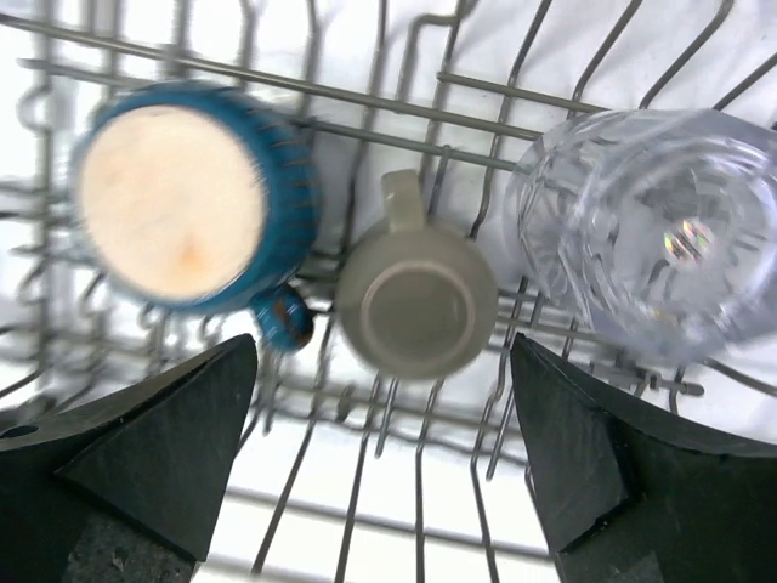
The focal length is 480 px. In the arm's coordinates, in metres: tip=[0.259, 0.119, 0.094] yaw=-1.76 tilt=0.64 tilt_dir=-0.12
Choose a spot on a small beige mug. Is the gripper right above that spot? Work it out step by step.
Small beige mug: pixel (415, 305)
Where the gripper would land: (386, 327)
Error right in the image ≈ 0.010 m
Error up in the image ≈ 0.008 m
Image right, in the arm's axes = (cos(yaw), sin(yaw)) = (cos(-1.76), sin(-1.76)) = (-0.188, -0.982)
Image up, in the arm's axes = (-sin(yaw), cos(yaw)) = (0.982, -0.188)
Move = error right × image right + error up × image up = 0.010 × (-0.188, -0.982) + 0.008 × (0.982, -0.188) = (0.006, -0.011) m
Goal = tip + move = (0.259, 0.119) + (0.006, -0.011) = (0.265, 0.108) m
Distance to move = √(0.006² + (-0.011)²) = 0.013 m
Lined up (within 0.02 m)? 0.013 < 0.02, so yes
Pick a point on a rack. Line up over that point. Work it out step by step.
Rack: pixel (366, 487)
Where the gripper would land: (386, 327)
Error right in the image ≈ -0.017 m
Error up in the image ≈ -0.114 m
Image right, in the arm's axes = (cos(yaw), sin(yaw)) = (cos(-1.76), sin(-1.76)) = (-0.188, -0.982)
Image up, in the arm's axes = (-sin(yaw), cos(yaw)) = (0.982, -0.188)
Move = error right × image right + error up × image up = -0.017 × (-0.188, -0.982) + (-0.114) × (0.982, -0.188) = (-0.109, 0.038) m
Goal = tip + move = (0.259, 0.119) + (-0.109, 0.038) = (0.150, 0.157) m
Distance to move = √((-0.109)² + 0.038²) = 0.115 m
Already lined up (within 0.02 m)? 0.115 ≥ 0.02, so no
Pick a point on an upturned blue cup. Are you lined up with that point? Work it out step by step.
Upturned blue cup: pixel (183, 201)
Where the gripper would land: (386, 327)
Error right in the image ≈ -0.064 m
Error up in the image ≈ 0.045 m
Image right, in the arm's axes = (cos(yaw), sin(yaw)) = (cos(-1.76), sin(-1.76)) = (-0.188, -0.982)
Image up, in the arm's axes = (-sin(yaw), cos(yaw)) = (0.982, -0.188)
Move = error right × image right + error up × image up = -0.064 × (-0.188, -0.982) + 0.045 × (0.982, -0.188) = (0.056, 0.054) m
Goal = tip + move = (0.259, 0.119) + (0.056, 0.054) = (0.315, 0.173) m
Distance to move = √(0.056² + 0.054²) = 0.078 m
Lined up (within 0.02 m)? 0.078 ≥ 0.02, so no
